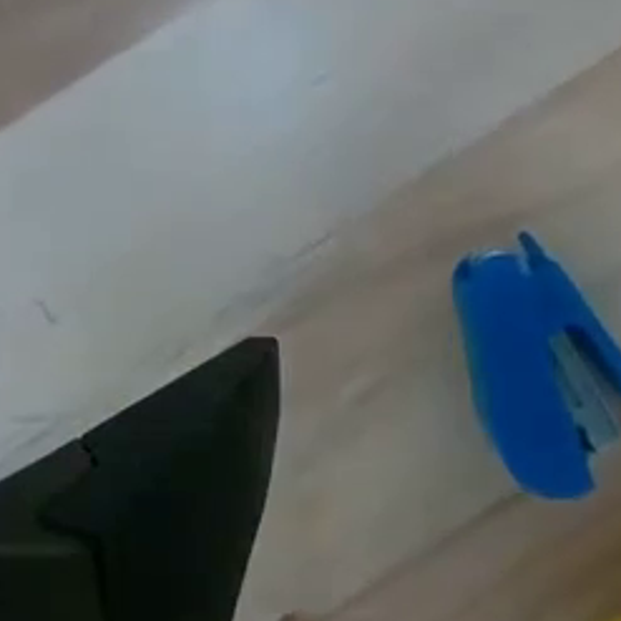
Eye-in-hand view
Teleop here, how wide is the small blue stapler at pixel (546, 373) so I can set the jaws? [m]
roughly 0.023 metres
